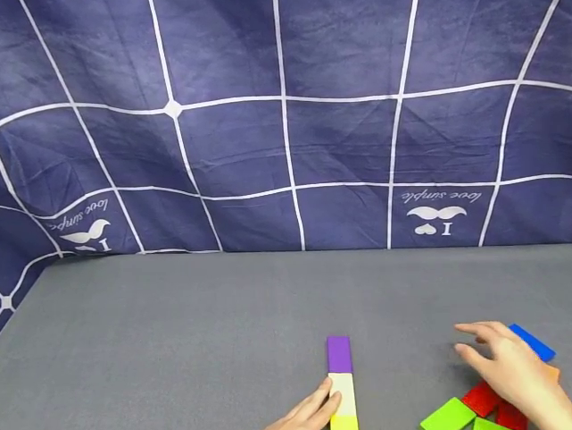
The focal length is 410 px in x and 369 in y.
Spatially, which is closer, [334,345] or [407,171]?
[334,345]

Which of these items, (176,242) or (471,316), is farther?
(176,242)

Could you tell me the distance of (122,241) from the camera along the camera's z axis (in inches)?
28.63

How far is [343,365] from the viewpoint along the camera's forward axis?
0.501 metres

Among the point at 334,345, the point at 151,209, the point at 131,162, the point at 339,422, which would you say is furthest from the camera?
the point at 151,209

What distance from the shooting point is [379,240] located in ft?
2.395

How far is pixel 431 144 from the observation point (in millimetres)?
591

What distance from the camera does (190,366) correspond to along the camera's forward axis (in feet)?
1.711

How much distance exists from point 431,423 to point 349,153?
0.409 metres

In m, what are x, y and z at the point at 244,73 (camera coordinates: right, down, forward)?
(-0.055, -0.204, 0.562)

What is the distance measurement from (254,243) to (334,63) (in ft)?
1.114

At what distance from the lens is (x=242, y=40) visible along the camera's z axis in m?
0.535

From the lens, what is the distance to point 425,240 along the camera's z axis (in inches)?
28.59

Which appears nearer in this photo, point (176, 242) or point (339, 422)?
point (339, 422)

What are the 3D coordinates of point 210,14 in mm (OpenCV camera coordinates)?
(-91, -264, 520)

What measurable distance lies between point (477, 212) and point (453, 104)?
8.26 inches

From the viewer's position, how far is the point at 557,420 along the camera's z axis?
0.346m

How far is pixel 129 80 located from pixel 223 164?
0.559 ft

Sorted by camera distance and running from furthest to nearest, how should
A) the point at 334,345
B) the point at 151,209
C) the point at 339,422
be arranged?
the point at 151,209 → the point at 334,345 → the point at 339,422

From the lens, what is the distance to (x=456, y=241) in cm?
71.9

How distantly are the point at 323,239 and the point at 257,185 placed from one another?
0.164 metres

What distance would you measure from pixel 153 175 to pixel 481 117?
0.474 metres

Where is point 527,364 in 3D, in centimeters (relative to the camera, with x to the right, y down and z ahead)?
(23.6, 16.3, 39.6)
